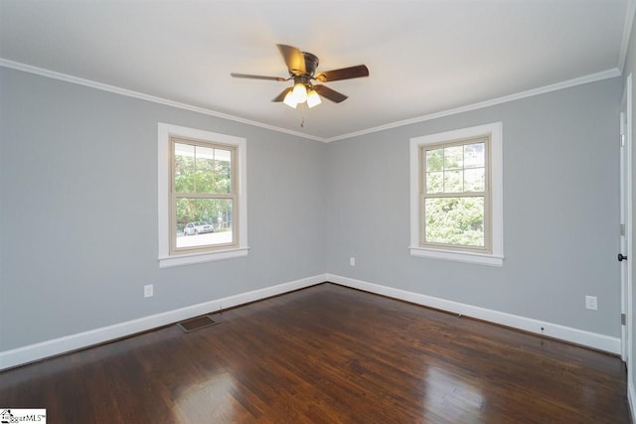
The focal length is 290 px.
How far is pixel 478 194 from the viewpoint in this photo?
11.5 ft

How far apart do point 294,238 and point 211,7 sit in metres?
3.39

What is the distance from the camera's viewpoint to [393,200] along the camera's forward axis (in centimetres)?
427

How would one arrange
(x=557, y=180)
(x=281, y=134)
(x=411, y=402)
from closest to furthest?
(x=411, y=402) < (x=557, y=180) < (x=281, y=134)

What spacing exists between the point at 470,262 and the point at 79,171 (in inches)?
170

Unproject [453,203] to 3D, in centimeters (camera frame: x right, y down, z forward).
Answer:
(176, -12, 374)

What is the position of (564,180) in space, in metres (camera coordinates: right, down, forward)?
(2.46, -0.32, 2.87)

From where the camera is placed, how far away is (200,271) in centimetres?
360

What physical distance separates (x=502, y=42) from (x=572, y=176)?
1.60m

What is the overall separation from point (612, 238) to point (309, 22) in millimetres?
3221

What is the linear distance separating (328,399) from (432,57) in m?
2.76

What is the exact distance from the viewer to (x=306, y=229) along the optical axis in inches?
193

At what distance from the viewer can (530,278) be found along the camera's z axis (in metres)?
3.08

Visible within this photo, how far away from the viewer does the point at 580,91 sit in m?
2.78

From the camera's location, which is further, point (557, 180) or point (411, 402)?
point (557, 180)

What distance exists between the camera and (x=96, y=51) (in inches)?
88.8

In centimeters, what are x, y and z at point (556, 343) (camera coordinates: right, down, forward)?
(234, 129, 283)

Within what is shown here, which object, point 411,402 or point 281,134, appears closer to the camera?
point 411,402

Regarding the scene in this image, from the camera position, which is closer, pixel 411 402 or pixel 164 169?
pixel 411 402

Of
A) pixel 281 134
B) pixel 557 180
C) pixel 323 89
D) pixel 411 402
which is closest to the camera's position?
pixel 411 402

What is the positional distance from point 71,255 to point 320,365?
252 centimetres

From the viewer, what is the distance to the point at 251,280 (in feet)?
13.5

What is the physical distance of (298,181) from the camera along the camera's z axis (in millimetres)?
4773
